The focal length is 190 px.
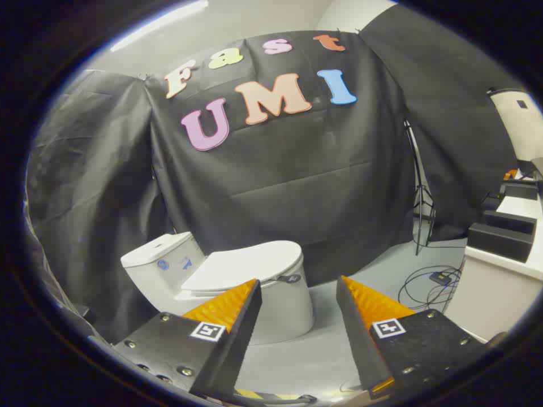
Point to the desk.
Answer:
(504, 265)

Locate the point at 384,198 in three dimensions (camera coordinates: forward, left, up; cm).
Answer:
(88.1, -61.3, 3.6)

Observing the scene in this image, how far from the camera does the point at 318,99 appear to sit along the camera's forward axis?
0.844 metres

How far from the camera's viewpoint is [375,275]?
2.664 ft

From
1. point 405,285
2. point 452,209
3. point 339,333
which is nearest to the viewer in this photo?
point 339,333

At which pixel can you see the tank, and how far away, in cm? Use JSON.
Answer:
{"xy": [162, 257], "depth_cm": 54.2}

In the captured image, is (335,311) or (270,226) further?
(270,226)

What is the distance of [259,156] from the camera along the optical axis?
0.929 m

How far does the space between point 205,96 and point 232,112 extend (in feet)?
0.865

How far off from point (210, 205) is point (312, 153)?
2.079ft

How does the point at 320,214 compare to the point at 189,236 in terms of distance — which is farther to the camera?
the point at 320,214

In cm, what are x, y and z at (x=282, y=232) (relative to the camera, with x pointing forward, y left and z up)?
(97.2, -5.6, -17.4)

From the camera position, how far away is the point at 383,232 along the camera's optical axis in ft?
3.095

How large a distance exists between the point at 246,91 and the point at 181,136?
48.6cm

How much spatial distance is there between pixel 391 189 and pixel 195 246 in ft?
3.481

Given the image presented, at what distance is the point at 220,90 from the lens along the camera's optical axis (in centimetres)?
88.3

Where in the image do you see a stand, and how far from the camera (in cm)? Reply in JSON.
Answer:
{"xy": [419, 191], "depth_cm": 87.1}

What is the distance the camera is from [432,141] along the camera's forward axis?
691 millimetres

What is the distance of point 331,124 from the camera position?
864mm

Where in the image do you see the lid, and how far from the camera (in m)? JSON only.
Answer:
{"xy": [244, 265], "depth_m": 0.581}

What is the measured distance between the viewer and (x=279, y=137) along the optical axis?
900 millimetres
